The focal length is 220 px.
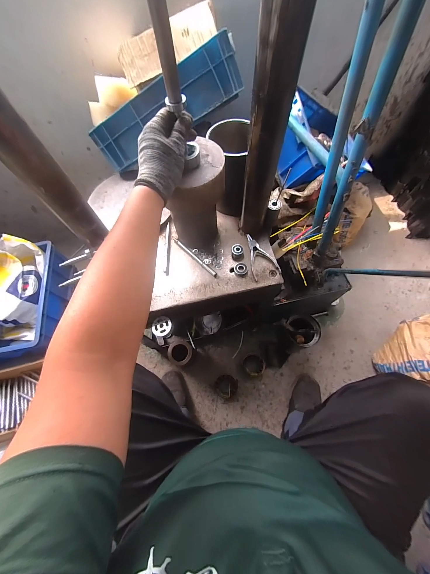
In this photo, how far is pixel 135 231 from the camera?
0.30 metres

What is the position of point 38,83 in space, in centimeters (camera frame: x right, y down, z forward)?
(-56.2, -64.8, 69.3)

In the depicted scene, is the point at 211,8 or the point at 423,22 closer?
the point at 211,8

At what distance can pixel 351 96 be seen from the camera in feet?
1.28

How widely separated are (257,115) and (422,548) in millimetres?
1242

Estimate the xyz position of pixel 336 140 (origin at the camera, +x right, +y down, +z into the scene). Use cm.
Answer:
(25.0, -30.2, 44.8)

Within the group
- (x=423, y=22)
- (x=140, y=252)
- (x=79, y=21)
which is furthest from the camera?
(x=423, y=22)

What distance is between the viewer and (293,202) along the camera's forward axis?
737 millimetres

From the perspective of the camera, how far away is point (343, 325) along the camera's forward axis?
3.062 ft

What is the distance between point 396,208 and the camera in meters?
1.19

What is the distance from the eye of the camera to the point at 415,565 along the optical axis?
0.65m

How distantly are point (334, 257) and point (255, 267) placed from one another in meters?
0.29

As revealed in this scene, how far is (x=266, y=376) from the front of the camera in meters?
0.86

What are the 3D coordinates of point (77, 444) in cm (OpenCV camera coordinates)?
(-11.8, 13.5, 18.6)

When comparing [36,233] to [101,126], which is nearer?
[101,126]

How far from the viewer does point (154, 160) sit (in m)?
0.33

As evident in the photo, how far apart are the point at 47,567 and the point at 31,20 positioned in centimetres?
107.7

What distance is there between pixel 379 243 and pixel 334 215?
0.80m

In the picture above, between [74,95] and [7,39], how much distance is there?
0.17 meters

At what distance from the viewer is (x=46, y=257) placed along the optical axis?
80.6 centimetres

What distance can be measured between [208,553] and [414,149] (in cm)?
158.1

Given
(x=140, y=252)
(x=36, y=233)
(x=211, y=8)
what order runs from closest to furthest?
(x=140, y=252), (x=211, y=8), (x=36, y=233)

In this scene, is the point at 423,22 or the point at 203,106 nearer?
the point at 203,106
